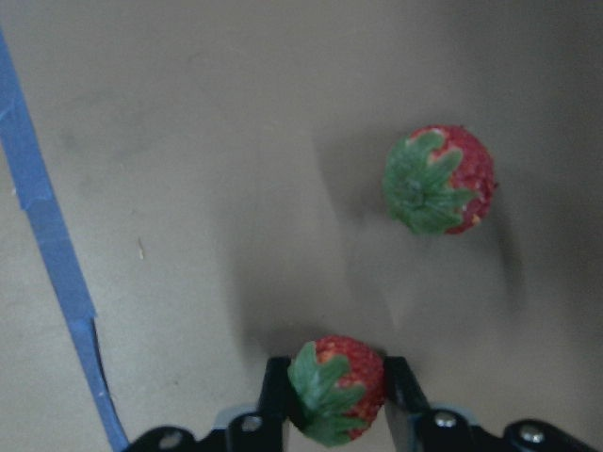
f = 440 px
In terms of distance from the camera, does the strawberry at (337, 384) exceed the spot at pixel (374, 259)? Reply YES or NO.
NO.
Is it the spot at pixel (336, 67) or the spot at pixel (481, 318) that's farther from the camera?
spot at pixel (481, 318)
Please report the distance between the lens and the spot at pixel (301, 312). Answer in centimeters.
15.0
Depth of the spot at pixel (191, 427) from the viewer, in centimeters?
15.4
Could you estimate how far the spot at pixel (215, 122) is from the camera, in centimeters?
13.5
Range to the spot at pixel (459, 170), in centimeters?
11.3
